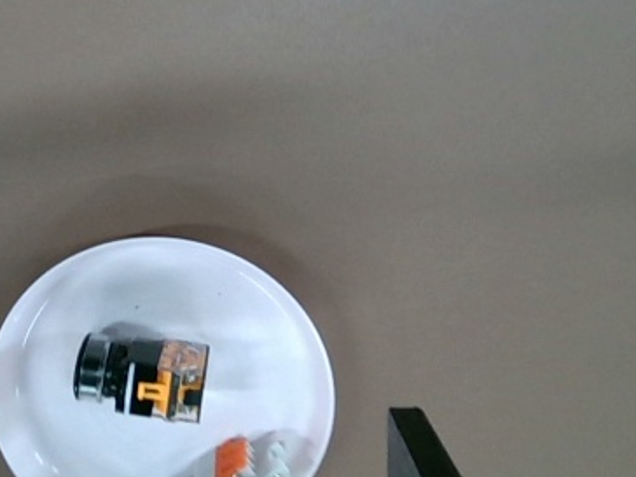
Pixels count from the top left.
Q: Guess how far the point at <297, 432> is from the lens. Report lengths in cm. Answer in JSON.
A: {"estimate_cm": 38.4}
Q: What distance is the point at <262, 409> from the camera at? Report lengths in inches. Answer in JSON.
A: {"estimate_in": 15.1}
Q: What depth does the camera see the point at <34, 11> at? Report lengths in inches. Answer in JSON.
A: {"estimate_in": 12.2}
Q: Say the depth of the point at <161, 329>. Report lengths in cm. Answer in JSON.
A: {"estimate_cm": 36.5}
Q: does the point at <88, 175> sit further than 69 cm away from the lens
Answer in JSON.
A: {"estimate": false}
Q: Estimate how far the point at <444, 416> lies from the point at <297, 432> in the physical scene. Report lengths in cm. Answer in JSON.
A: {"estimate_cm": 8.3}
